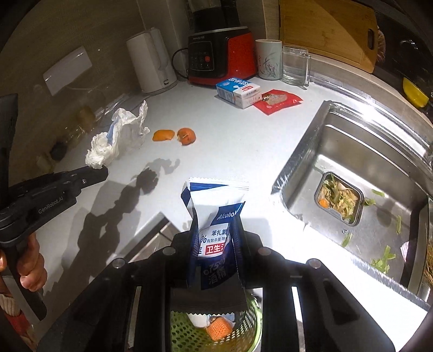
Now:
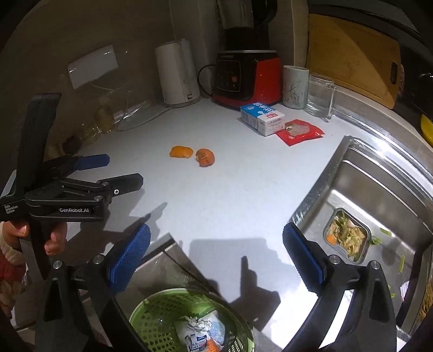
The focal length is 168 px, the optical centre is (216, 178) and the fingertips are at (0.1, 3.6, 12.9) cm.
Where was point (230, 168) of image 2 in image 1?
[212, 143]
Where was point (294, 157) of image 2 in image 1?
[273, 125]
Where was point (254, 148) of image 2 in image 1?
[234, 121]
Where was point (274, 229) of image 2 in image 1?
[261, 193]
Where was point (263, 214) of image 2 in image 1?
[248, 181]
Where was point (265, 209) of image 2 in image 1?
[250, 176]
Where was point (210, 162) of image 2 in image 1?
[191, 140]
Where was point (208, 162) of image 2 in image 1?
[189, 140]
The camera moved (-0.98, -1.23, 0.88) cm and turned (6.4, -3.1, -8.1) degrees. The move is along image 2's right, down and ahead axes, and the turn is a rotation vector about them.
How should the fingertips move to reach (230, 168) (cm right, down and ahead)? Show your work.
Same point in image 1: (212, 143)
Lens distortion: small
Without the rotation = (212, 143) rotated by (-6.4, 3.1, 8.1) degrees = (225, 163)
Parallax in x = 225 - 230 = -5 px, too small to triangulate
Estimated depth ≈ 30.2 cm
Right of the camera = (x - centre x) × depth / focal length = (230 - 216) × 30.2 / 168 = 2.5 cm
Down from the camera = (y - centre y) × depth / focal length = (168 - 178) × 30.2 / 168 = -1.8 cm
Offset = (right, down, depth) - fingertips = (2.5, -1.8, 30.2) - (0.1, 3.6, 12.9) = (2.4, -5.4, 17.3) cm
Between the fingers? no
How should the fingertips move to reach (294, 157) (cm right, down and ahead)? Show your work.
Same point in image 1: (273, 125)
Lens distortion: small
Without the rotation = (273, 125) rotated by (-6.4, 3.1, 8.1) degrees = (287, 153)
Parallax in x = 287 - 294 = -7 px, too small to triangulate
Estimated depth ≈ 30.5 cm
Right of the camera ≈ 15.5 cm
Down from the camera ≈ -4.3 cm
Offset = (right, down, depth) - fingertips = (15.5, -4.3, 30.5) - (0.1, 3.6, 12.9) = (15.4, -7.9, 17.6) cm
Between the fingers? no
